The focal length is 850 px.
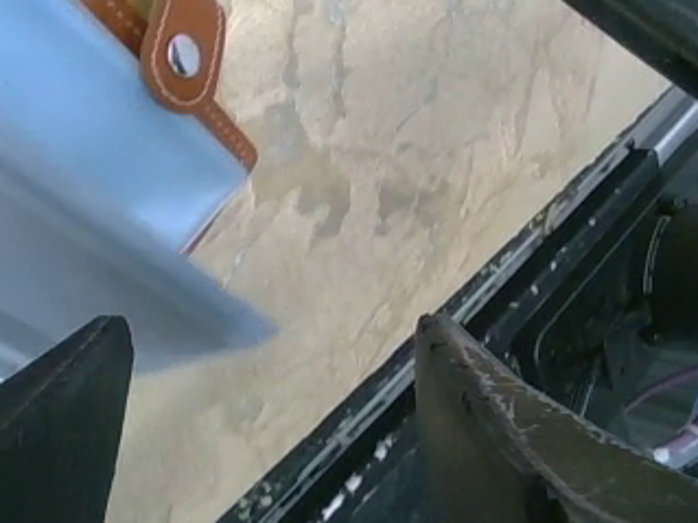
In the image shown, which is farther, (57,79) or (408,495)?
(408,495)

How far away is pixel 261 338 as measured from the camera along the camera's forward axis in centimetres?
23.8

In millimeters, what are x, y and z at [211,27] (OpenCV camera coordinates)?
(-32, -54, 191)

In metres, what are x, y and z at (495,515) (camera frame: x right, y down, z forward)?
(0.015, 0.026, 0.092)

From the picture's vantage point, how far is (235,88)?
227mm

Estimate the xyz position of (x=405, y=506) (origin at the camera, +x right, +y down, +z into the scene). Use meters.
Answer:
(0.019, 0.083, 0.297)

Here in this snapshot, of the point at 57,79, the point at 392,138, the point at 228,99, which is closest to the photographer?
the point at 57,79

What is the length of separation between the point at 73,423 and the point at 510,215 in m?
0.242

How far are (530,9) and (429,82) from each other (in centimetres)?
6.5

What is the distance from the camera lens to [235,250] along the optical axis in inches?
9.27

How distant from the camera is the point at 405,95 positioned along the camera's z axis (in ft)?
0.904

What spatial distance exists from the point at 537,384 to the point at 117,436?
22.6 centimetres

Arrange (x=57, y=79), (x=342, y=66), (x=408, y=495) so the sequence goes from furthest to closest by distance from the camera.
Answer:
(x=408, y=495) > (x=342, y=66) > (x=57, y=79)

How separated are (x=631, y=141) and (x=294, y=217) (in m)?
0.199

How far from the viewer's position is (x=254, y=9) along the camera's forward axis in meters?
0.227

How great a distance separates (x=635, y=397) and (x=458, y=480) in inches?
12.09

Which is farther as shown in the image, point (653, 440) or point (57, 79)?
point (653, 440)

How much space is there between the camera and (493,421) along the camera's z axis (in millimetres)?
97

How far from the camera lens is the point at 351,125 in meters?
0.260

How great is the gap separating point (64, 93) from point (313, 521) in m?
0.158

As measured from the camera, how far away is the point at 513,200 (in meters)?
0.328

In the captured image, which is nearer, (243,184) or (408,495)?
(243,184)

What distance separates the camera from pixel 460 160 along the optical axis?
0.301 meters
